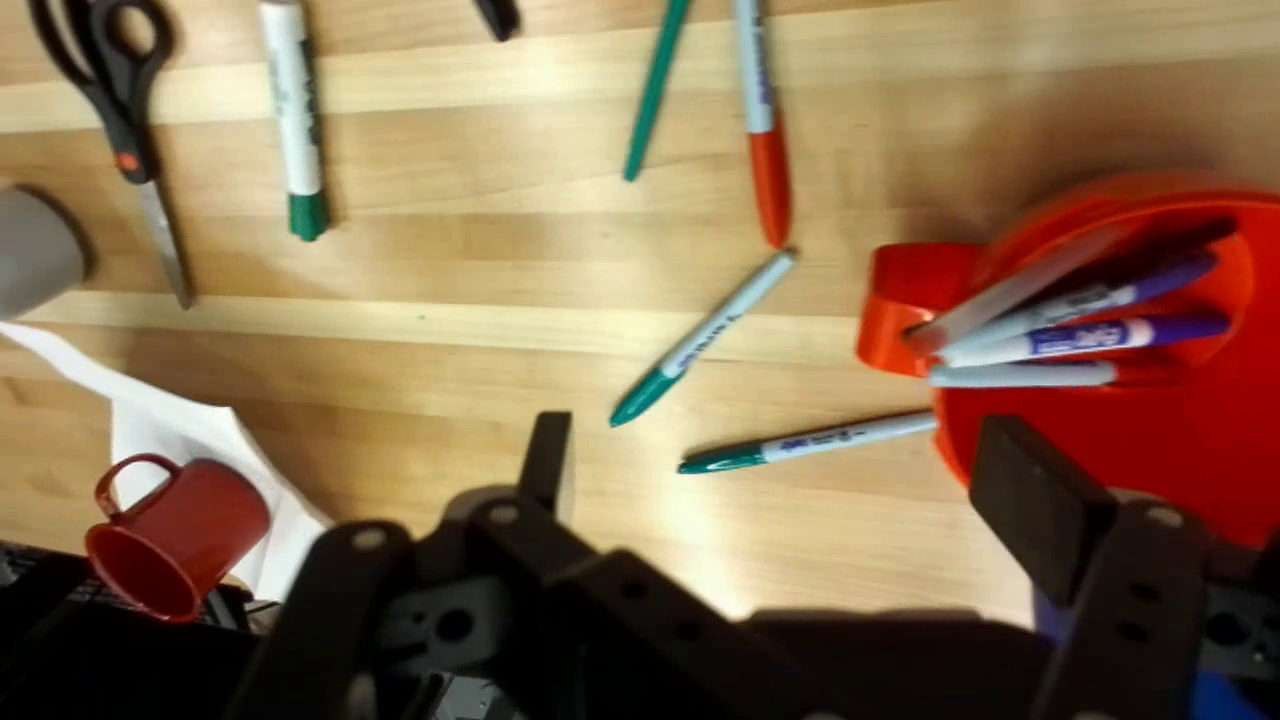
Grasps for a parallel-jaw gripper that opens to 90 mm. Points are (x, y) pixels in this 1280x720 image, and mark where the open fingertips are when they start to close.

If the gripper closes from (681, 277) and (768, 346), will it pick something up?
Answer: Yes

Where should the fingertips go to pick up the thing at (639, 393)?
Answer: [[668, 322], [716, 363]]

